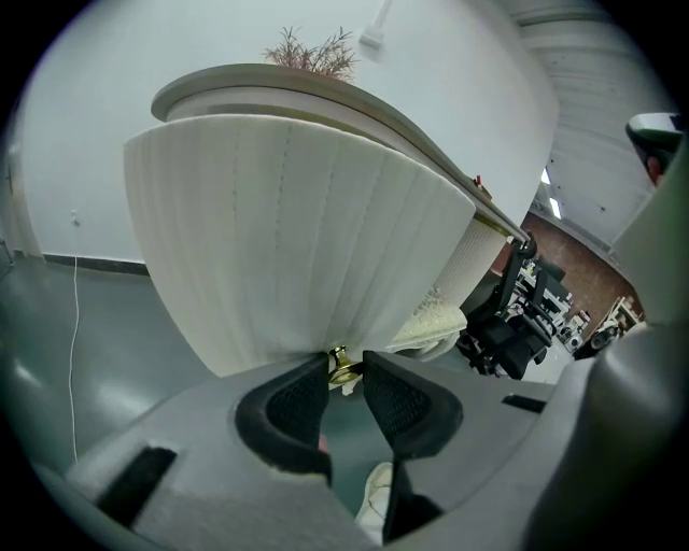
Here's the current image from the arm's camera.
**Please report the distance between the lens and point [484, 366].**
92.9 cm

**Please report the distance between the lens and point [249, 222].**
5.8 cm

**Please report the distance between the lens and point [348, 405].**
52.0 cm

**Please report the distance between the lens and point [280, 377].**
6.7 cm

